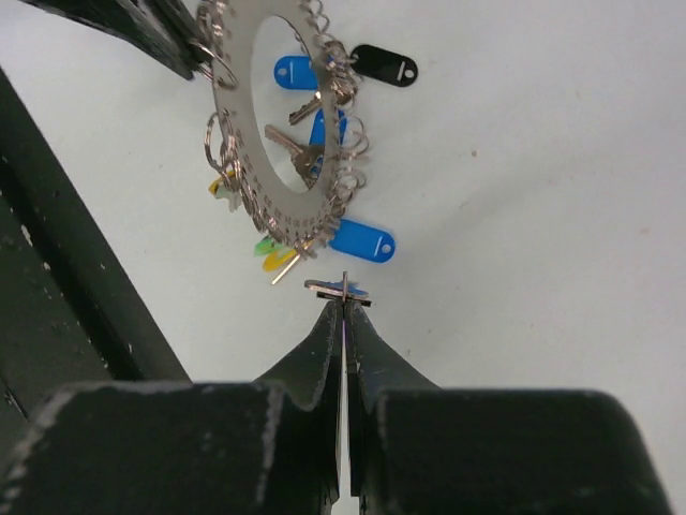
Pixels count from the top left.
Question: More than 0.91 centimetres wide: is that true of the blue-tagged key @ (366, 241)? (yes/no)
Answer: Yes

Question: For this image, determine the depth of the black tag. Don't use digits.
Answer: Twenty-nine centimetres

Question: Set the gripper width for the black tag: how wide is it? Don't use digits.
Answer: Two centimetres

Question: Quick question, how long is the blue-tagged key @ (366, 241)? Don't use digits.
Answer: Four centimetres

